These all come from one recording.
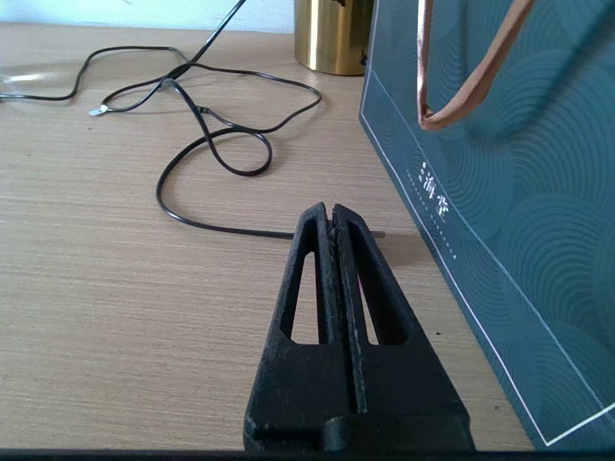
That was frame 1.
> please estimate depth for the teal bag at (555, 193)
17.8 centimetres
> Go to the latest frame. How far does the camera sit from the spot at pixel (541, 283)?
19.6 centimetres
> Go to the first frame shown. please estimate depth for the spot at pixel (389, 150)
35.5 centimetres
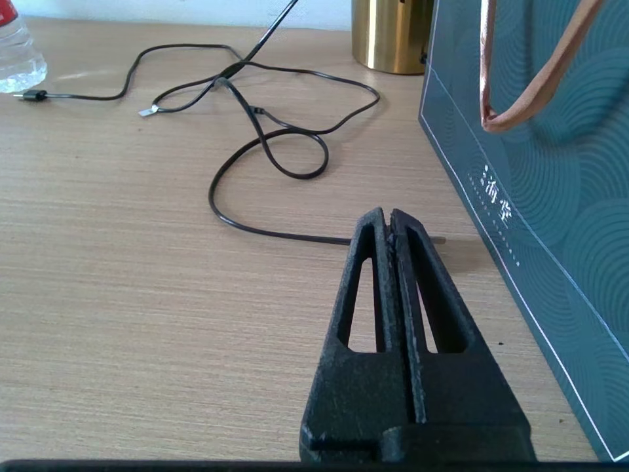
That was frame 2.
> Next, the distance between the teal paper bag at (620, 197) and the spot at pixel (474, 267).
13.5 centimetres
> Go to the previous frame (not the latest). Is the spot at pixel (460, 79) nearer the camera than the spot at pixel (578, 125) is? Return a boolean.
False
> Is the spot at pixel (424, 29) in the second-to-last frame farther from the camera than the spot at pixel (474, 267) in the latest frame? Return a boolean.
False
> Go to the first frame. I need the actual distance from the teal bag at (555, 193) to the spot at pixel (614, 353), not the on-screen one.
6.7 centimetres
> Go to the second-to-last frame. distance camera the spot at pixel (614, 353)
16.1 centimetres
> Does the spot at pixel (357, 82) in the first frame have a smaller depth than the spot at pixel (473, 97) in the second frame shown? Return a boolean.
False
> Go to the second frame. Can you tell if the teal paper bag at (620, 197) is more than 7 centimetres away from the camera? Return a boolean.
True
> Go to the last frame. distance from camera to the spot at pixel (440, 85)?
33.9 centimetres
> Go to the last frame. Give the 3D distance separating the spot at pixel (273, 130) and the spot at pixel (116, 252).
18.3 centimetres
